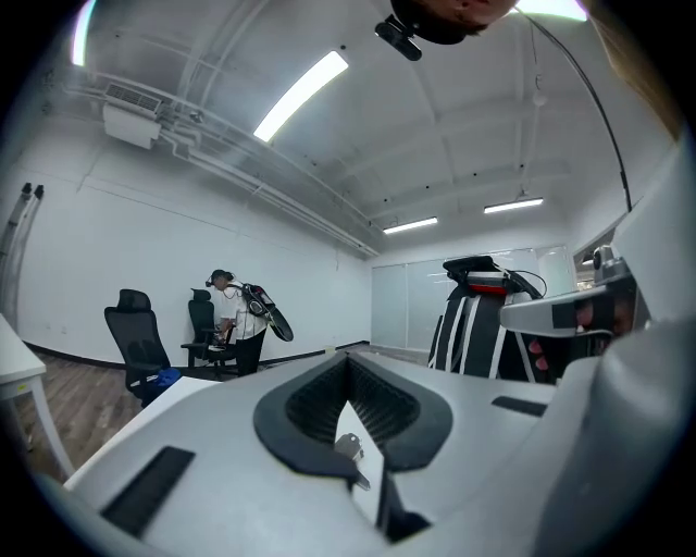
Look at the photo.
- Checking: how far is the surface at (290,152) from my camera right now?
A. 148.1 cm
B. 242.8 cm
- B
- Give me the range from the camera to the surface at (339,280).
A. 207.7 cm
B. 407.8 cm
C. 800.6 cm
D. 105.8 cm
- B
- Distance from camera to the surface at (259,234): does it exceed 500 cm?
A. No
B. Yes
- A
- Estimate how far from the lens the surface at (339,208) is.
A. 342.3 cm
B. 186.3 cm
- A
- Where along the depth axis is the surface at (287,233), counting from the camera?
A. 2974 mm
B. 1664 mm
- A
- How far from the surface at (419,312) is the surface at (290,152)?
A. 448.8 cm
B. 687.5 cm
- A
